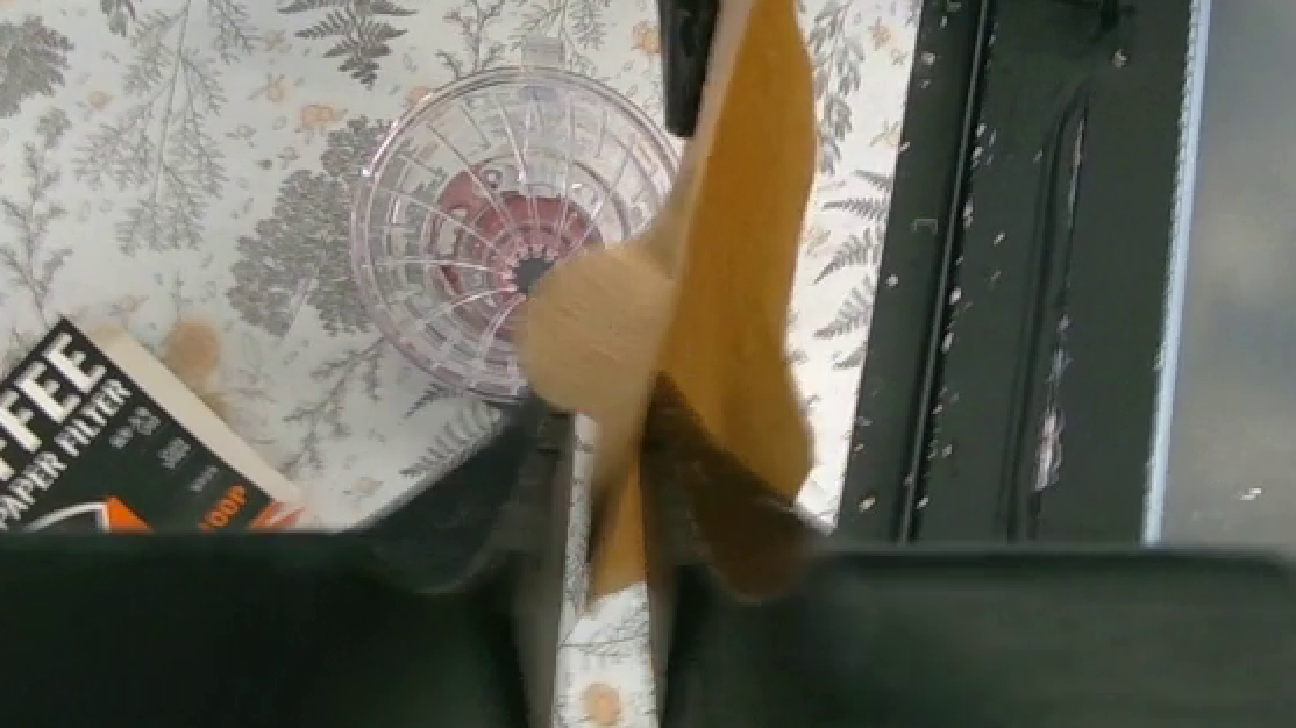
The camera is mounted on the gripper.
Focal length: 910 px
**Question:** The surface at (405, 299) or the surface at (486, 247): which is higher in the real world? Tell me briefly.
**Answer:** The surface at (405, 299) is higher.

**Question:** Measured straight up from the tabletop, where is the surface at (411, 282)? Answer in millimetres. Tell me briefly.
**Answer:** It's 192 mm up.

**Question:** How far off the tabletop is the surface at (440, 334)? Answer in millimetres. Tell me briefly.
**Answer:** It's 191 mm up.

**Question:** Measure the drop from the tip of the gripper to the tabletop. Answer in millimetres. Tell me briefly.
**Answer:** The drop is 330 mm.

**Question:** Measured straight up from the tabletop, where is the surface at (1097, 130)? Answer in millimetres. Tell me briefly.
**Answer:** It's 0 mm up.

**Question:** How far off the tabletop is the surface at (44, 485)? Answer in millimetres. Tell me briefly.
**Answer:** It's 61 mm up.

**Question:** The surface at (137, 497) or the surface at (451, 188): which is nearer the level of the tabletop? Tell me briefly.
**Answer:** It's the surface at (137, 497).

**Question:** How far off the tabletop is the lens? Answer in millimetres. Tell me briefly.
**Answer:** It's 480 mm up.

